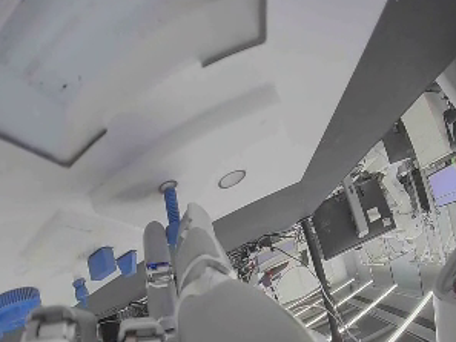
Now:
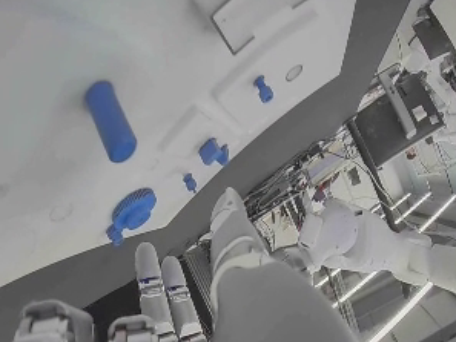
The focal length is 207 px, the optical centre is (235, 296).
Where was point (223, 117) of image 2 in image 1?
[117, 225]
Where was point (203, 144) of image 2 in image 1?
[92, 253]
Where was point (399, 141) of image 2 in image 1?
[351, 239]
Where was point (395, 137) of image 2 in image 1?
[347, 234]
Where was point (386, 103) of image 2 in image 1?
[343, 200]
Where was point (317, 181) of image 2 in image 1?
[265, 267]
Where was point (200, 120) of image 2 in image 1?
[71, 233]
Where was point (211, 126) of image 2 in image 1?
[94, 238]
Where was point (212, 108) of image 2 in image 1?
[93, 216]
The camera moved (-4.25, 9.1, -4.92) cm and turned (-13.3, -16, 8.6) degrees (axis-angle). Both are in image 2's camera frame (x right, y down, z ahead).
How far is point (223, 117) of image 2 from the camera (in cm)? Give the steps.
Match in image 1: (117, 225)
Lens distortion: too large to triangulate
Estimated depth ≈ 19.1 cm
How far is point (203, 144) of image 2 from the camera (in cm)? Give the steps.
Match in image 1: (92, 253)
Lens distortion: too large to triangulate
Estimated depth ≈ 21.6 cm
